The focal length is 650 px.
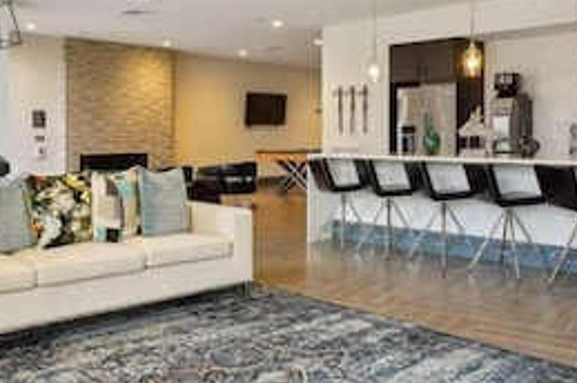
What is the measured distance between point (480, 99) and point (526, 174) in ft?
8.12

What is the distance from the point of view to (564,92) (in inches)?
274

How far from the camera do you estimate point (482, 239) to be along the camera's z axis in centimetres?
575

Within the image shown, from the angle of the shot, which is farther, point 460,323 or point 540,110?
point 540,110

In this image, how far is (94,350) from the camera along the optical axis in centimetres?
344

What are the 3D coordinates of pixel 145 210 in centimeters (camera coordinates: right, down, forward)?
(-93, 11, 433)

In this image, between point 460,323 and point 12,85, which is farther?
point 12,85

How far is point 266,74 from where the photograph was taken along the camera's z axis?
1318 cm

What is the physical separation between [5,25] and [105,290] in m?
5.30

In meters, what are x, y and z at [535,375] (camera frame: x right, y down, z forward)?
(1.13, 0.82, 3.02)

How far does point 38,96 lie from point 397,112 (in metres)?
5.64

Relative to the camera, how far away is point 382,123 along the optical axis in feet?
26.4

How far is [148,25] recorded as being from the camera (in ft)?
28.7

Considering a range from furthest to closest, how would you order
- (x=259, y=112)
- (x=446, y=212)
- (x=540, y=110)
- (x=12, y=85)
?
1. (x=259, y=112)
2. (x=12, y=85)
3. (x=540, y=110)
4. (x=446, y=212)

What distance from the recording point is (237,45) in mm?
10611

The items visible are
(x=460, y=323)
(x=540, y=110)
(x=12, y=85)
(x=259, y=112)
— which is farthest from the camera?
(x=259, y=112)

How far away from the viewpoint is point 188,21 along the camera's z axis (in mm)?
8342

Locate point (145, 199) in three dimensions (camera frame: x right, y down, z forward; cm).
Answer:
(-94, 3, 434)

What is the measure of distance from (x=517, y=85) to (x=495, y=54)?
0.52 meters

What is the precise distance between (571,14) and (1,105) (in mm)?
6064

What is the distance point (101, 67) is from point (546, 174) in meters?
7.65

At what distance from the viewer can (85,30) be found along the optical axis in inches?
364
